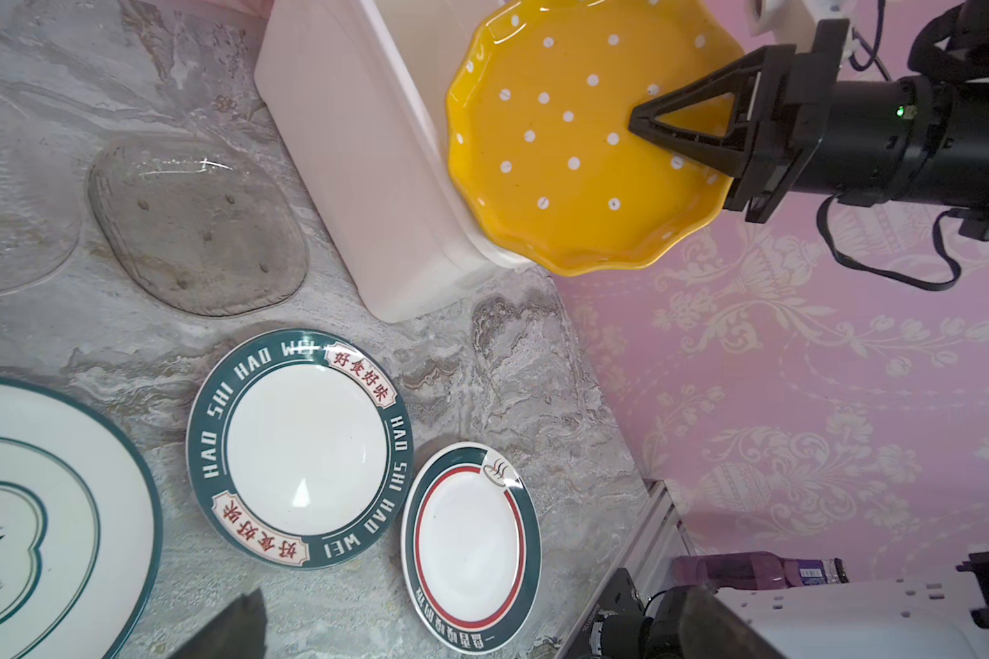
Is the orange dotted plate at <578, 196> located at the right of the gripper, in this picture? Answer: Yes.
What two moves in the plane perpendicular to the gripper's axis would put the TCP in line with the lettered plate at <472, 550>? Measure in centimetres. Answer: To center the lettered plate at <472, 550> on the tool axis, the gripper moves 0.1 centimetres left and 26.1 centimetres down.
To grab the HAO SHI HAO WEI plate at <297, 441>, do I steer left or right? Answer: Hmm, left.
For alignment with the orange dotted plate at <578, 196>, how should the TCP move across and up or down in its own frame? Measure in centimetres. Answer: The gripper should go 7.4 centimetres right and 5.3 centimetres up.
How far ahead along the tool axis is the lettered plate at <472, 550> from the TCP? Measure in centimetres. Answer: Still 24.9 centimetres.
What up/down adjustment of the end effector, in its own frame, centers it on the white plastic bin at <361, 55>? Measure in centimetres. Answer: The up/down offset of the white plastic bin at <361, 55> from the tool axis, in the gripper frame, is 13.8 centimetres up.
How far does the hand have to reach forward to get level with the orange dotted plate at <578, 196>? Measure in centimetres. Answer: Looks like 25.8 centimetres.
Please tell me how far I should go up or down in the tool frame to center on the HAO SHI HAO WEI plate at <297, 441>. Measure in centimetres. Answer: You'd move 11.8 centimetres down.
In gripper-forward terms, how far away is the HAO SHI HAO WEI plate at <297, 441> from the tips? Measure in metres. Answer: It's 0.225 metres.
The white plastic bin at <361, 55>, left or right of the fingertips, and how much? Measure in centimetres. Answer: It's 8.2 centimetres left.
